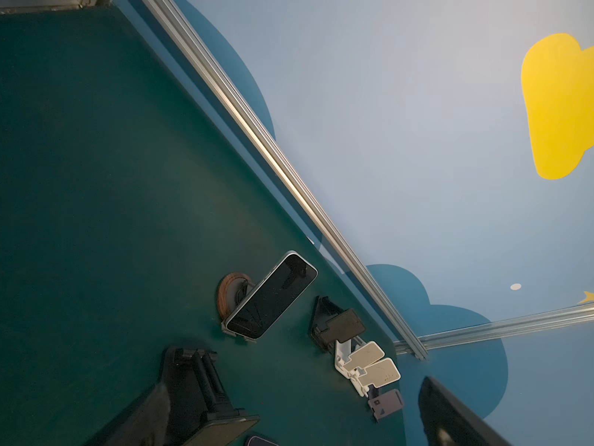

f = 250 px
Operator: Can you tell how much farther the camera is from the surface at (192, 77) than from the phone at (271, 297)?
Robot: 11.3 cm
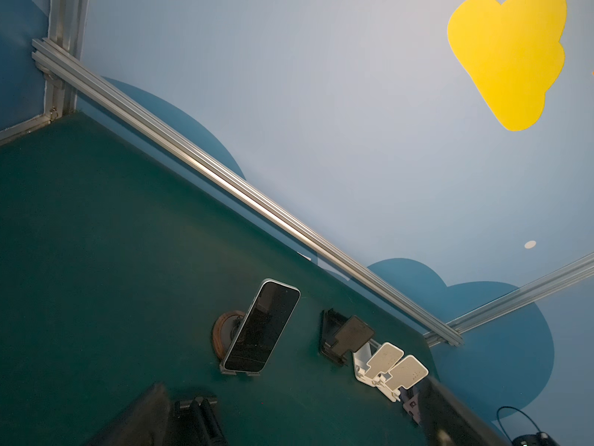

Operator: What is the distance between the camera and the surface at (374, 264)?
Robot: 68.5 cm
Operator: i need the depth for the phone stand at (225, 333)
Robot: 38.7 cm
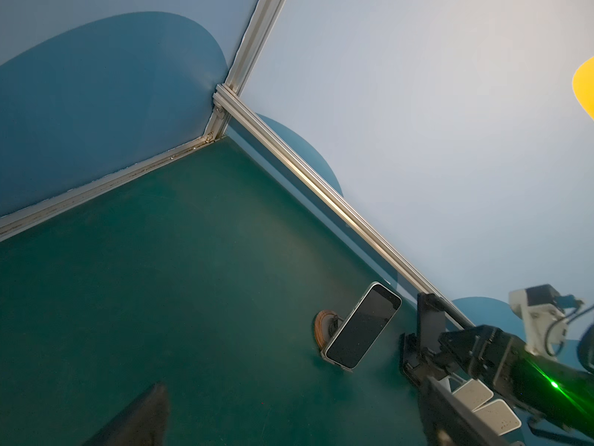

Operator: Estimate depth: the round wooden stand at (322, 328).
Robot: 42.9 cm
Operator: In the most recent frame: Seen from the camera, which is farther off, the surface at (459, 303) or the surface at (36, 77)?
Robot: the surface at (459, 303)
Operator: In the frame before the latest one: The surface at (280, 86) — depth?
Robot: 45.1 cm
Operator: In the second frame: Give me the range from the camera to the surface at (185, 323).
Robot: 36.7 cm
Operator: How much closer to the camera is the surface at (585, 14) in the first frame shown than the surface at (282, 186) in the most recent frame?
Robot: 26.6 cm
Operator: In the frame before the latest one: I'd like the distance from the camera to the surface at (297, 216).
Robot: 60.4 cm
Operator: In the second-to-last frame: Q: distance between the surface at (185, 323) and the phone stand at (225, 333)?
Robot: 6.3 cm
